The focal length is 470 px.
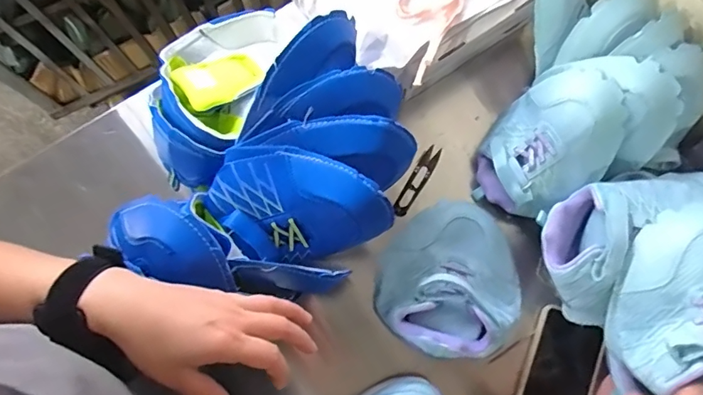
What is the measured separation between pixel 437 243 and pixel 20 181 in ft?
1.778

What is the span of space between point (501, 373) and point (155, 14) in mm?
1122

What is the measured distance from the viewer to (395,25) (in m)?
0.527

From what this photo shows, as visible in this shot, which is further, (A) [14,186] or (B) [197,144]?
(A) [14,186]

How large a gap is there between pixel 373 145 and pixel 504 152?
19.1 cm

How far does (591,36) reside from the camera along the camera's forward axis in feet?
1.699

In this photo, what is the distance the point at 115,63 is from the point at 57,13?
192mm

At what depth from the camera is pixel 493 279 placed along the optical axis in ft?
1.849

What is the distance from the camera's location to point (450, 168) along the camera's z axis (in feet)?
2.036

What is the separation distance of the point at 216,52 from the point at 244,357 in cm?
41.6

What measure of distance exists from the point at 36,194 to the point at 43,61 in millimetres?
662

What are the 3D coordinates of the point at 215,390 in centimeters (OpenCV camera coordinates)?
(-9.9, 14.1, 34.5)

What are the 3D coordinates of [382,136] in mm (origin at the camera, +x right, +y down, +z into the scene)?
(30, -59, 456)

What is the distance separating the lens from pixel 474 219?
56.5 centimetres

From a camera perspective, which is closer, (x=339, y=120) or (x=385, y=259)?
(x=339, y=120)

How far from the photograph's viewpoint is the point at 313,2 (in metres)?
0.591

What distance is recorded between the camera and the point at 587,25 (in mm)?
516

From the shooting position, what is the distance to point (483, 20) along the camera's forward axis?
1.815ft

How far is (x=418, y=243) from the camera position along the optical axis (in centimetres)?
57.0

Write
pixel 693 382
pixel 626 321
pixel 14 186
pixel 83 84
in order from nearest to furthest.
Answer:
pixel 693 382
pixel 626 321
pixel 14 186
pixel 83 84

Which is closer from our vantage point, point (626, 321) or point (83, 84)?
point (626, 321)

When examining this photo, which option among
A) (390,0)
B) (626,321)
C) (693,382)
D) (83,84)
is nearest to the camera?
(693,382)

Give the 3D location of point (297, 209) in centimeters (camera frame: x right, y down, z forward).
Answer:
(-5.3, 1.2, 46.3)
